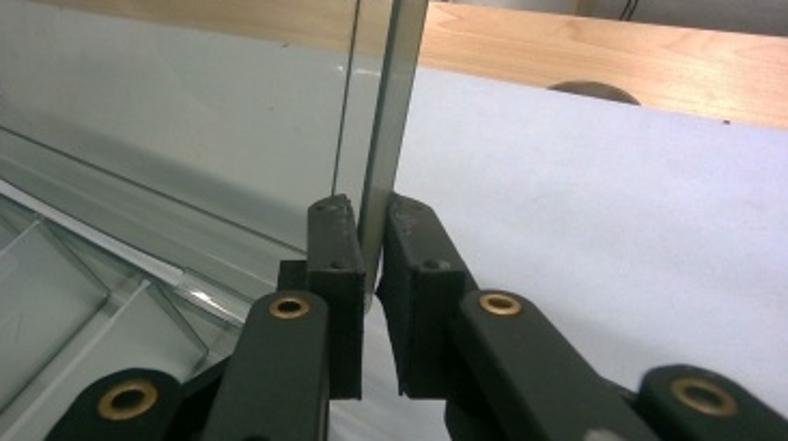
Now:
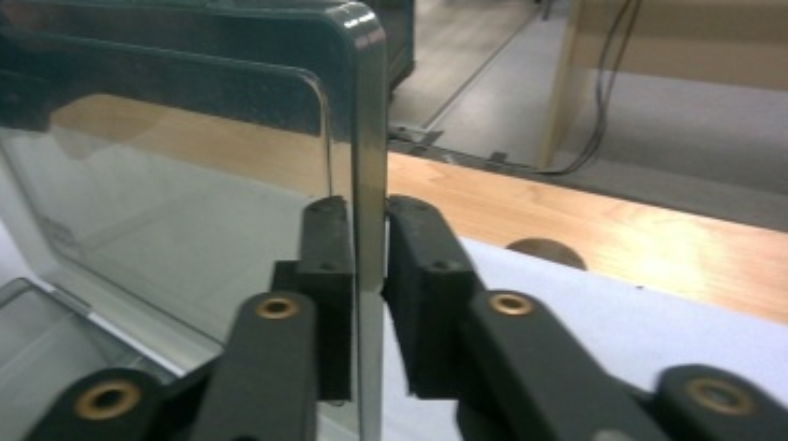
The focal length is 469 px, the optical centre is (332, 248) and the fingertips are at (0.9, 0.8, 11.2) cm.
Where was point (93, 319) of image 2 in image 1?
out of view
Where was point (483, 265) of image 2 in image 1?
[510, 109]
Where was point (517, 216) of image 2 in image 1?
[551, 56]
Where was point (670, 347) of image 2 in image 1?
[772, 193]
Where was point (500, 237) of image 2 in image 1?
[531, 80]
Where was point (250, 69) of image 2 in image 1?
out of view
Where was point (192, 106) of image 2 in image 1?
out of view
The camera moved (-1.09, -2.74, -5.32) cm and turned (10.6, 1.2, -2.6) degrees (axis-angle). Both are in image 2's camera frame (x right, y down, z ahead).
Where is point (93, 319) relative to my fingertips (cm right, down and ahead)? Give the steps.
Match in image 1: out of view, so can't triangulate
Depth ≈ 20.8 cm
Right of the camera = (x − centre x) × depth ÷ focal length = (93 − 332) × 20.8 ÷ 469 = -10.6 cm
Down from the camera = (y − centre y) × depth ÷ focal length = (319 − 248) × 20.8 ÷ 469 = 3.1 cm
Offset = (right, down, depth) − fingertips = (-10.6, 3.1, 20.8) − (0.9, 0.8, 11.2) = (-11.5, 2.3, 9.6) cm
Would the fingertips close on that exact spot? no
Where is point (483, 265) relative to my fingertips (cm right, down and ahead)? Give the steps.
Match in image 1: (510, 109)
Lens distortion: small
With the camera's turn undone = (510, 109) rotated by (-10.6, -1.2, 2.6) degrees = (497, 208)
Disparity in y = 208 − 265 = -57 px
Pixels from centre = 208 − 248 = -40 px
Depth = (focal length × move down − pixels from centre × move ahead) ÷ disparity = (469 × (-2.74) − (-40) × (-5.32)) ÷ (-57) = (-1285.06 − 212.8) ÷ (-57) = -1497.86 ÷ (-57) = 26.3 cm
Right of the camera = (x − centre x) × depth ÷ focal length = (483 − 332) × 26.3 ÷ 469 = 8.5 cm
Down from the camera = (y − centre y) × depth ÷ focal length = (265 − 248) × 26.3 ÷ 469 = 1.0 cm
Offset = (right, down, depth) − fingertips = (8.5, 1.0, 26.3) − (0.9, 0.8, 11.2) = (7.6, 0.2, 15.1) cm
Would the fingertips close on that exact spot? no
